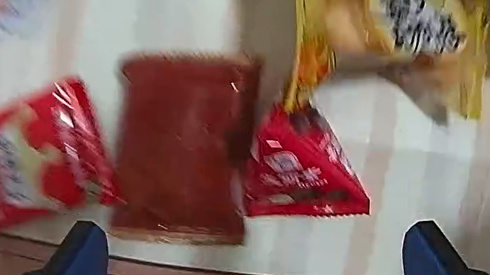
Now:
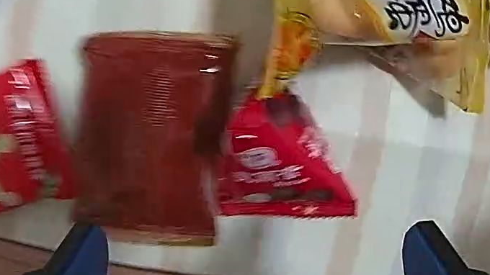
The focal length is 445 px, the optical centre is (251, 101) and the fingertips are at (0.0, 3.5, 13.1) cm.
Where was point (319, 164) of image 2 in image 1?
[336, 168]
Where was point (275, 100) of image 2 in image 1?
[297, 112]
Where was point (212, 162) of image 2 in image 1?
[240, 168]
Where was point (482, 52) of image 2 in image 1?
[479, 66]
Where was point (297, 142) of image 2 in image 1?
[316, 148]
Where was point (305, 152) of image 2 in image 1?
[324, 157]
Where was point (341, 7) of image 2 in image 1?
[353, 31]
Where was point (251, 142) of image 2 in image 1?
[276, 150]
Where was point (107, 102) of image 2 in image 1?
[144, 117]
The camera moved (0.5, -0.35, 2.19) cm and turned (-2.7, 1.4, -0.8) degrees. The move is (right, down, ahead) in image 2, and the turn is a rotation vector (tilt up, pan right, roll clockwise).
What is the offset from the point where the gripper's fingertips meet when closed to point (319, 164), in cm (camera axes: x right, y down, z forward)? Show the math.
Same point in image 1: (336, 168)
Lens distortion: small
Corrected for the turn = (336, 168) rotated by (2.7, -1.4, 0.8) degrees = (324, 148)
Disparity in y = 148 − 164 = -16 px
Pixels from centre = 148 − 101 = 47 px
Depth = (focal length × move down − pixels from centre × move ahead) / disparity = (445 × (-0.35) − 47 × 2.19) / (-16) = (-155.75 − 102.93) / (-16) = -258.68 / (-16) = 16.2 cm
Right of the camera = (x − centre x) × depth / focal length = (319 − 251) × 16.2 / 445 = 2.5 cm
Down from the camera = (y − centre y) × depth / focal length = (164 − 101) × 16.2 / 445 = 2.3 cm
Offset = (right, down, depth) − fingertips = (2.5, 2.3, 16.2) − (0.0, 3.5, 13.1) = (2.5, -1.2, 3.1) cm
Would the fingertips close on that exact spot? no
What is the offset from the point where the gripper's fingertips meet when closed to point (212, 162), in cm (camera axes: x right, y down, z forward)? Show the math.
Same point in image 1: (240, 168)
Lens distortion: small
Corrected for the turn = (240, 168) rotated by (2.7, -1.4, 0.8) degrees = (228, 147)
Disparity in x = 228 − 212 = 16 px
Pixels from centre = 228 − 251 = -23 px
Depth = (focal length × move right − pixels from centre × move ahead) / disparity = (445 × 0.5 − (-23) × 2.19) / 16 = (222.5 − (-50.37)) / 16 = 272.87 / 16 = 17.1 cm
Right of the camera = (x − centre x) × depth / focal length = (212 − 251) × 17.1 / 445 = -1.5 cm
Down from the camera = (y − centre y) × depth / focal length = (162 − 101) × 17.1 / 445 = 2.3 cm
Offset = (right, down, depth) − fingertips = (-1.5, 2.3, 17.1) − (0.0, 3.5, 13.1) = (-1.5, -1.2, 4.0) cm
Would the fingertips close on that exact spot? no
